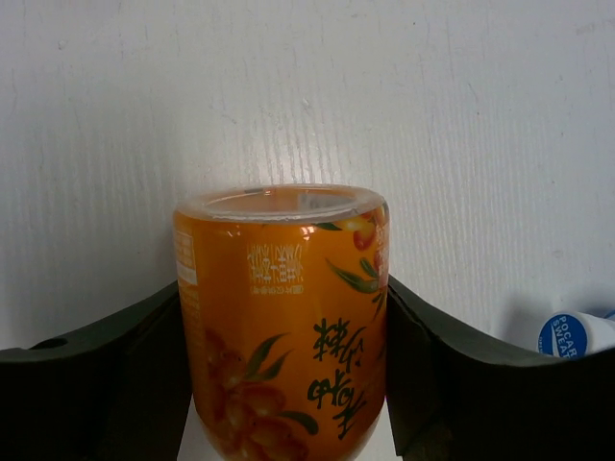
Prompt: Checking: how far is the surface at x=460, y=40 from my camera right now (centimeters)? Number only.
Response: 17.9

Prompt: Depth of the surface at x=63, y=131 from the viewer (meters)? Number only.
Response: 0.140

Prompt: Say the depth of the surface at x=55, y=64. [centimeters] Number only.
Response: 13.9

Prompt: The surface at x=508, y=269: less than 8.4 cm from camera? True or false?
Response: false

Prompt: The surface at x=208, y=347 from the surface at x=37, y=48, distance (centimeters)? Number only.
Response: 13.1

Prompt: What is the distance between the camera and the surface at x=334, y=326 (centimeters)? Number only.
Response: 9.0

